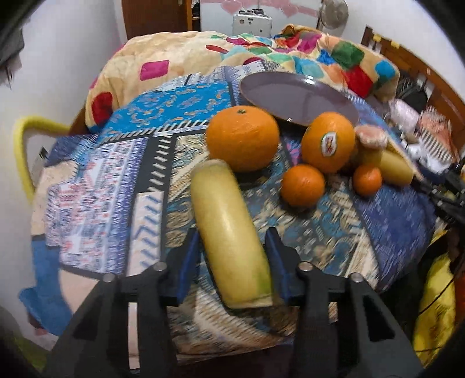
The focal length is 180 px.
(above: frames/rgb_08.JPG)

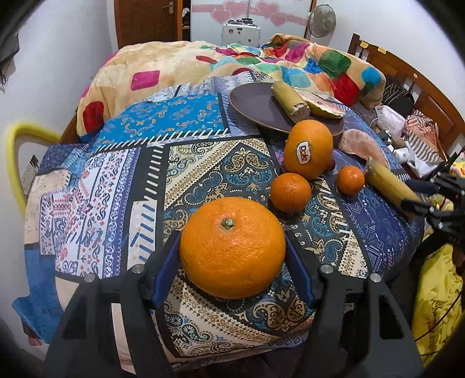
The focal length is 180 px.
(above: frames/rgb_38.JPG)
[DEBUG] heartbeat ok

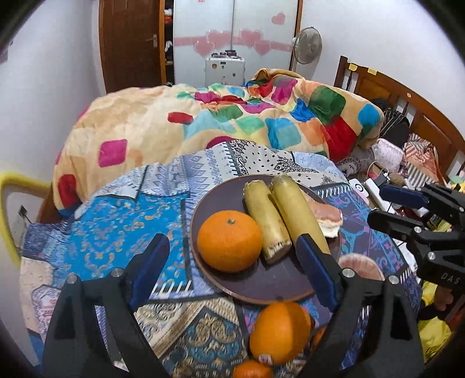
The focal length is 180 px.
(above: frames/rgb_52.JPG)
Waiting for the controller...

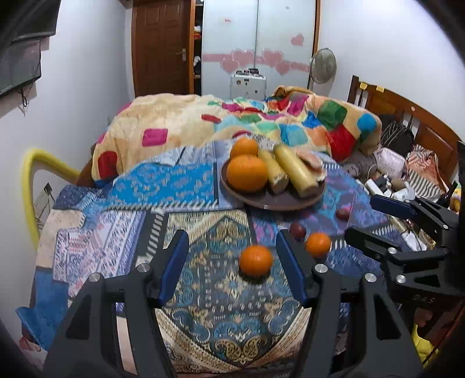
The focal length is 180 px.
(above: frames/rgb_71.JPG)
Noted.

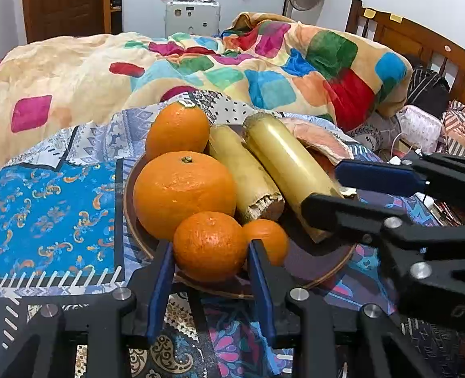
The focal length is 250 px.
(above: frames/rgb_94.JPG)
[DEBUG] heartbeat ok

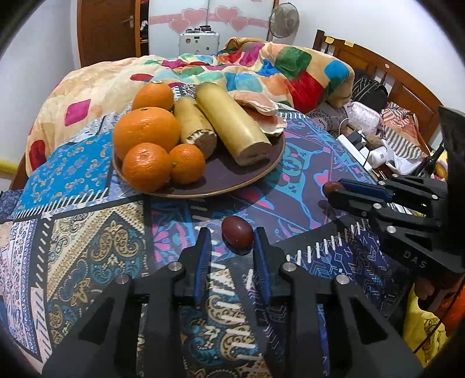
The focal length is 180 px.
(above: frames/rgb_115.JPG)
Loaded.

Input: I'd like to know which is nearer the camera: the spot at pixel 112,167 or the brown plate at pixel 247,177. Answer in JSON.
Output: {"result": "brown plate at pixel 247,177"}
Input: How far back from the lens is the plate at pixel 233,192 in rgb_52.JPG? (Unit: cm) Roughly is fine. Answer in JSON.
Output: {"result_cm": 26}
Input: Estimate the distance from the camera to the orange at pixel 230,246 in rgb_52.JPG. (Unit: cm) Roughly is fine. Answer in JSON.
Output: {"result_cm": 16}
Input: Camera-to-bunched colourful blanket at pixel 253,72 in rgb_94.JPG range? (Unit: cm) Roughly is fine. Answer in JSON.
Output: {"result_cm": 53}
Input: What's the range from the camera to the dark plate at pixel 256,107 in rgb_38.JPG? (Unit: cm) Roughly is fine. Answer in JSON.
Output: {"result_cm": 26}
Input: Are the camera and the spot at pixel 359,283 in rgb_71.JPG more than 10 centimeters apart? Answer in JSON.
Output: {"result": false}
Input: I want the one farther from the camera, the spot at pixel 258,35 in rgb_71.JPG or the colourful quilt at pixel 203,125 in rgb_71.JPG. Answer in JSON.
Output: {"result": "spot at pixel 258,35 in rgb_71.JPG"}
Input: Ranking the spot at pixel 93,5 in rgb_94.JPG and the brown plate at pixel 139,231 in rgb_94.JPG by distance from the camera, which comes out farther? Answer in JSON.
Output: {"result": "spot at pixel 93,5 in rgb_94.JPG"}
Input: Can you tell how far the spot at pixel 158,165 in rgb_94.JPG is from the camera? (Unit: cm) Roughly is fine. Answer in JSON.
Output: {"result_cm": 15}
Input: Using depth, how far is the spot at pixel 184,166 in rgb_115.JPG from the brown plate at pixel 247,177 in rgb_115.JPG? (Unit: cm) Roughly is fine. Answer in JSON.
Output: {"result_cm": 5}
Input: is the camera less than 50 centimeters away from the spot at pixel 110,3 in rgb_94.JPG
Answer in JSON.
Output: {"result": false}
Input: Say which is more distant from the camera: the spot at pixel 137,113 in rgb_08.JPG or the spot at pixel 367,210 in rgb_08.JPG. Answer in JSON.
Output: {"result": "spot at pixel 137,113 in rgb_08.JPG"}
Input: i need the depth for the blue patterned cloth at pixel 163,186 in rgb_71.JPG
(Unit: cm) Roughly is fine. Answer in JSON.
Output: {"result_cm": 31}
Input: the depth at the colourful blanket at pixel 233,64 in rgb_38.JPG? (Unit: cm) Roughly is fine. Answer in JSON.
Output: {"result_cm": 43}
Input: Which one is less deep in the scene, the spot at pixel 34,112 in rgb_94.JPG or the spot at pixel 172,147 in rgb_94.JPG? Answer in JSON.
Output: {"result": "spot at pixel 172,147 in rgb_94.JPG"}
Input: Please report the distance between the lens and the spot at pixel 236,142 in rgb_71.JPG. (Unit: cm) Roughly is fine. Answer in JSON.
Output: {"result_cm": 32}
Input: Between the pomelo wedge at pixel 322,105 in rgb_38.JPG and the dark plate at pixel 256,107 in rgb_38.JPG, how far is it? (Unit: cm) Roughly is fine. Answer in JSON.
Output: {"result_cm": 11}
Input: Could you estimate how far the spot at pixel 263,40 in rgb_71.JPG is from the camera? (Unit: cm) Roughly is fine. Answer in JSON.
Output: {"result_cm": 151}
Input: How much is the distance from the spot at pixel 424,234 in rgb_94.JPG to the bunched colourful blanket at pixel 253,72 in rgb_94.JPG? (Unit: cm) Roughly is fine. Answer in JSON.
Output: {"result_cm": 54}
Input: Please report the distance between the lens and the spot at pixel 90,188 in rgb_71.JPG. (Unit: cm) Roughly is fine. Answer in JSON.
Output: {"result_cm": 46}
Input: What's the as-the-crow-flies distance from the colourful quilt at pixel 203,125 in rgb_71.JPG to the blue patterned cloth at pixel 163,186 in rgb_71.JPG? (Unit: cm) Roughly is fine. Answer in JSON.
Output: {"result_cm": 36}
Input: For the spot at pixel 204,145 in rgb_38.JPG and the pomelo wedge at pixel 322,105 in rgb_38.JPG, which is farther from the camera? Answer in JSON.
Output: {"result": "pomelo wedge at pixel 322,105 in rgb_38.JPG"}
